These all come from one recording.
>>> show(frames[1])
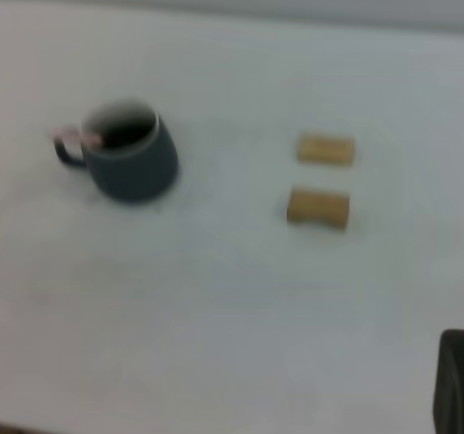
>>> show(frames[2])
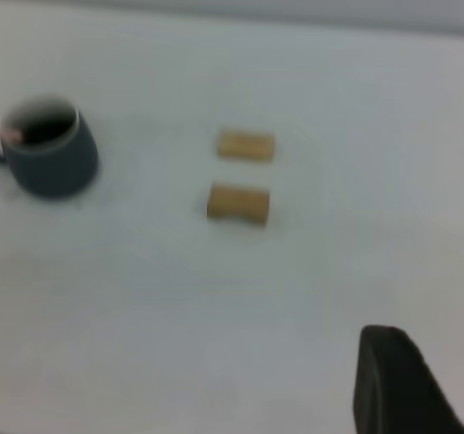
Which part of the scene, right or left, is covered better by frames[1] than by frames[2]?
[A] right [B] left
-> B
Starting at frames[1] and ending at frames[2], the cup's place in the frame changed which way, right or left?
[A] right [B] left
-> B
